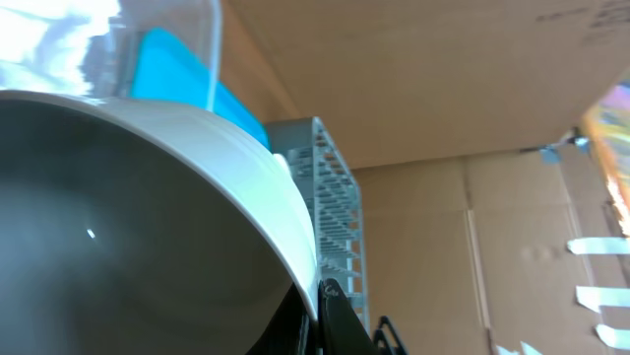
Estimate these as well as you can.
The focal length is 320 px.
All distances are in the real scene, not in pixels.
How far apart, point to point, are the point at (x=468, y=267) and the point at (x=610, y=316)?
38.8 cm.
Does the camera see the point at (x=302, y=47) from a shorter distance than the point at (x=155, y=257)?
Nope.
What distance is there between the point at (x=155, y=257) and the point at (x=553, y=230)?
120.3 cm.
How far back from the lens is the point at (x=468, y=267)?
105.1 cm.
How far away from the viewer does the point at (x=610, y=316) sit?
91.7 cm.
I want to know how far the point at (x=553, y=230) is from the camera.
100.6 cm.
What depth would a depth sensor at the camera report for the point at (x=503, y=265)?
102.3 cm.
Depth to the point at (x=497, y=166), please.
109.9 cm.
